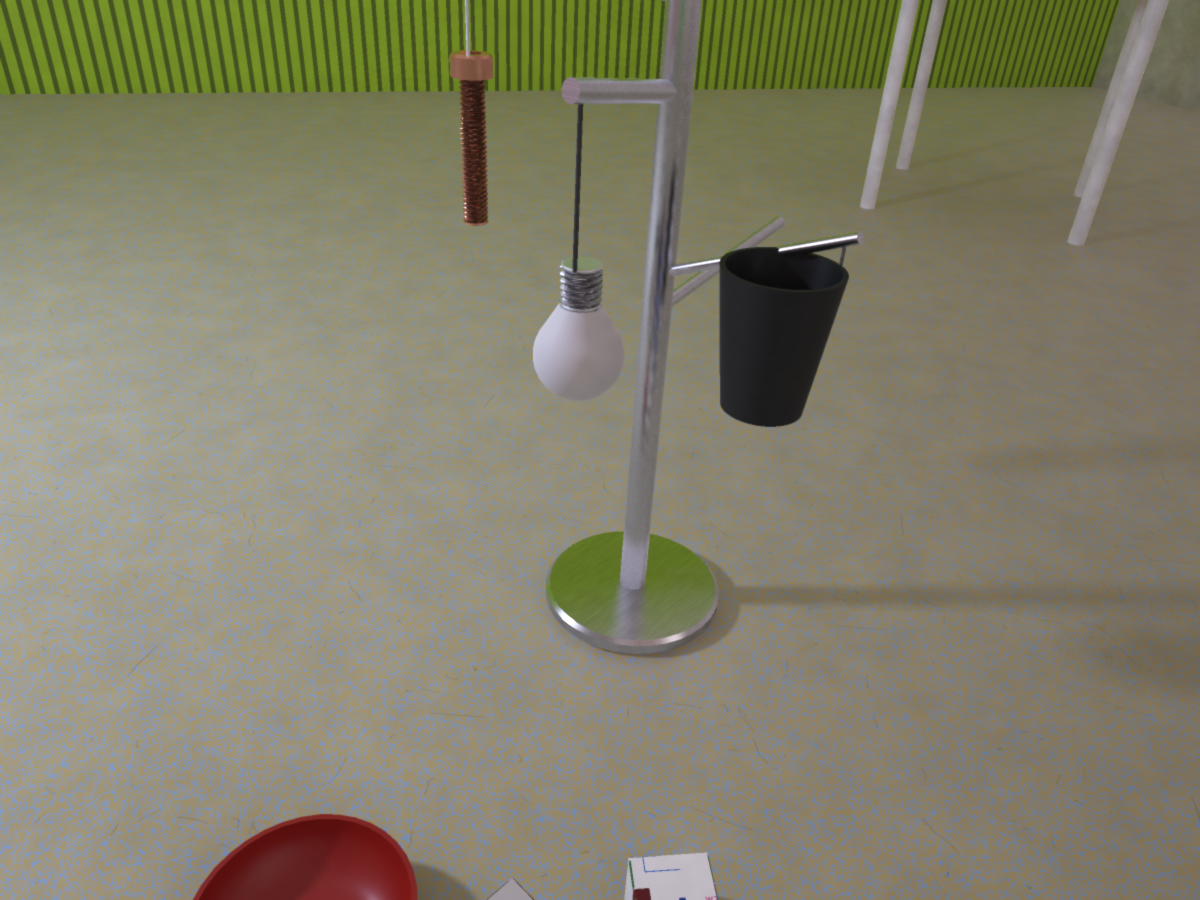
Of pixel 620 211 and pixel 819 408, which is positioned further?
pixel 620 211

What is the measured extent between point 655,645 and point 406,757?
19.5 cm

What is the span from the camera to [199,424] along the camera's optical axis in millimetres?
911

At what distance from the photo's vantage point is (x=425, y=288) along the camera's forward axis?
49.60 inches

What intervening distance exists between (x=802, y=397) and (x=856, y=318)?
0.80m

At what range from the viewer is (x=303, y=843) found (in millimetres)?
496

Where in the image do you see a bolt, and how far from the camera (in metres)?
(473,130), 0.643 metres

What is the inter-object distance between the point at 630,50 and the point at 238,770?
257.5cm

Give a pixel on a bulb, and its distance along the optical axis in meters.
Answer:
(579,337), 0.517 meters

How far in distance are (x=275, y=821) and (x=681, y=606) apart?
0.32 metres

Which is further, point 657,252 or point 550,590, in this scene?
point 550,590

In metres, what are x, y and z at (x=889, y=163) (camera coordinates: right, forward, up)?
(0.683, 2.061, 0.676)

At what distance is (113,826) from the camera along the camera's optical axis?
20.43 inches

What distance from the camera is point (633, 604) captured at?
68.6 centimetres

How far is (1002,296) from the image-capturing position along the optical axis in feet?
4.41

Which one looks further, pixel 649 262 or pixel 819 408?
pixel 819 408

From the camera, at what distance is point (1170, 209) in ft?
6.00

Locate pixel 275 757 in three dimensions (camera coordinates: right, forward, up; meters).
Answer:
(-0.210, 0.566, -0.199)

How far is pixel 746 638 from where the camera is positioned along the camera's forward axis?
2.231 feet
